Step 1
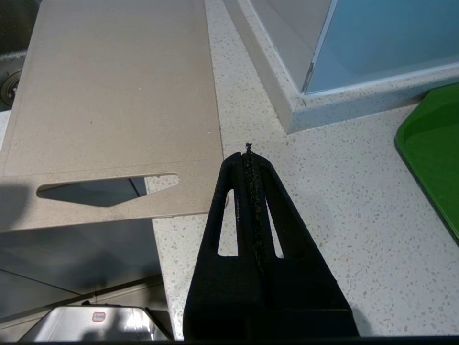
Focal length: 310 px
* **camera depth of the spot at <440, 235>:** 0.30 m
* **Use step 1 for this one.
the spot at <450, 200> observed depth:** 0.32 m
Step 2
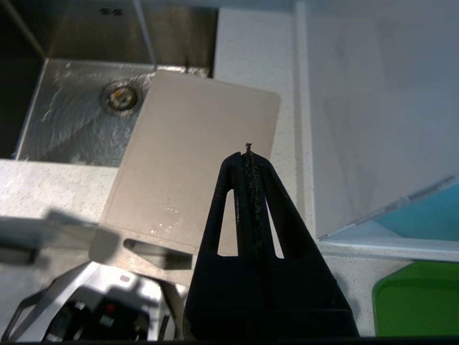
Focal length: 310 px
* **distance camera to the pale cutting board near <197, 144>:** 0.55 m
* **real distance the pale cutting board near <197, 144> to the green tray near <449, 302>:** 0.47 m
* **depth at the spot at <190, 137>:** 0.55 m
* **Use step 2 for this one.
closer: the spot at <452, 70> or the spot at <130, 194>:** The spot at <452, 70>
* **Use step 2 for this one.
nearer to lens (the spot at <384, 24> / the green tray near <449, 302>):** The spot at <384, 24>
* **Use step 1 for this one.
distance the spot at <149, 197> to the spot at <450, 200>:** 0.31 m
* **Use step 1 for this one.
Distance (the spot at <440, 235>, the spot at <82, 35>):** 0.49 m
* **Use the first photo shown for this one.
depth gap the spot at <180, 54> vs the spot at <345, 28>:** 0.14 m
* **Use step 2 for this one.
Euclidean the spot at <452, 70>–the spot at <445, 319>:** 0.42 m
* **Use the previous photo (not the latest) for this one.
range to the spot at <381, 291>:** 0.27 m
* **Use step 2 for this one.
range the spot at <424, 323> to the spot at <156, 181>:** 0.47 m
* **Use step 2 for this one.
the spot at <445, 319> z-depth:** 0.47 m
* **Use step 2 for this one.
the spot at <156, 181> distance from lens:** 0.52 m
